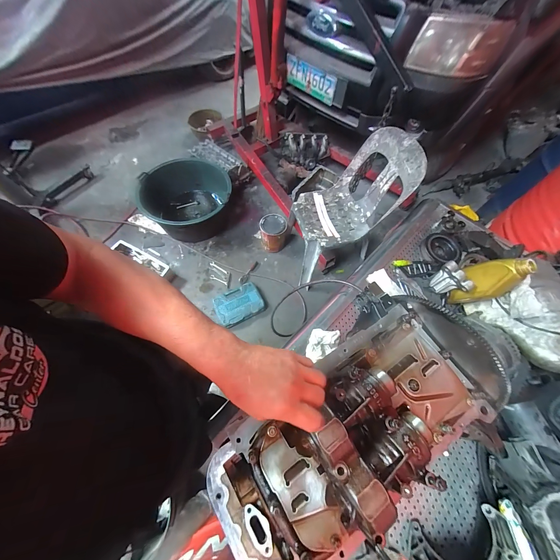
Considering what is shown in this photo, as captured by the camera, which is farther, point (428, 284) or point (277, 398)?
point (428, 284)

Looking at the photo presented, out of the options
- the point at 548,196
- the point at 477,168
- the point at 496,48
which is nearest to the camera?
the point at 548,196

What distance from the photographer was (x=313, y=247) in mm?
1223

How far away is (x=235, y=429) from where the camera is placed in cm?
38.7

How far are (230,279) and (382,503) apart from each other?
1.371m

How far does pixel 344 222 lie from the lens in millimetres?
1287

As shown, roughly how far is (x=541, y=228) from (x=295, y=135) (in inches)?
62.36

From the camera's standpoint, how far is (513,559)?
447 mm

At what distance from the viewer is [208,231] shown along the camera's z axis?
191.4 cm

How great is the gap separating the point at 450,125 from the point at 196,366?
1.688m

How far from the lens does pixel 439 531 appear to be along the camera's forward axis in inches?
21.95

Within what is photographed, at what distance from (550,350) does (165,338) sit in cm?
89.3

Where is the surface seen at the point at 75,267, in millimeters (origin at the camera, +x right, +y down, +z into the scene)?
(-222, -13, 258)

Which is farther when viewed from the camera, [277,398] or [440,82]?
[440,82]

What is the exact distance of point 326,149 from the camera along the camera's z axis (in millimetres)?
1894

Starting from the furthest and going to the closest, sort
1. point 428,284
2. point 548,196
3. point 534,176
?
point 534,176
point 548,196
point 428,284

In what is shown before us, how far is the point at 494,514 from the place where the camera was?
502mm

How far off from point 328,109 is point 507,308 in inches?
56.99

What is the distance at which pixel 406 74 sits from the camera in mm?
1114

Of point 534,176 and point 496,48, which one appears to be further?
point 534,176

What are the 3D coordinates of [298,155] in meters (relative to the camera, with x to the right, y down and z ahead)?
(0.157, -1.079, 2.061)

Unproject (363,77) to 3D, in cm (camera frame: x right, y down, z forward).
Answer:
(52.2, -126.2, 148.5)

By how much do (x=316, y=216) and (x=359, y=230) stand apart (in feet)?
0.801
